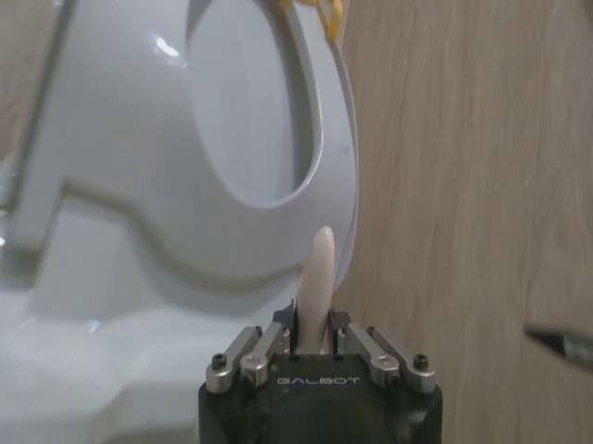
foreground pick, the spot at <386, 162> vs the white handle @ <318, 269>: white handle @ <318, 269>
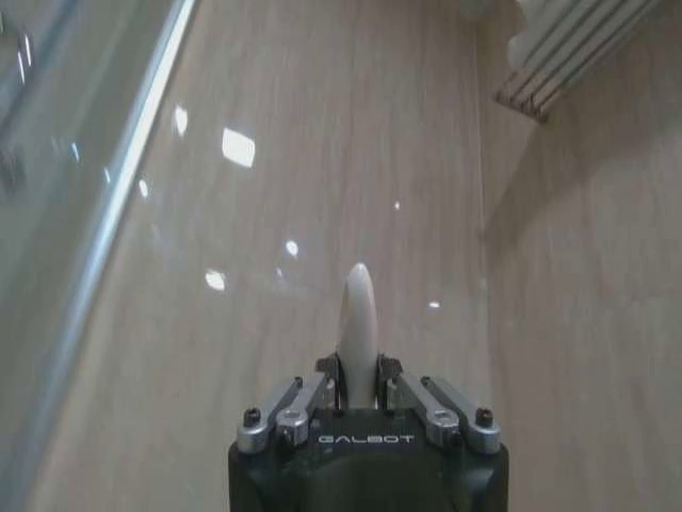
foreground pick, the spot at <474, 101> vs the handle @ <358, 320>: handle @ <358, 320>
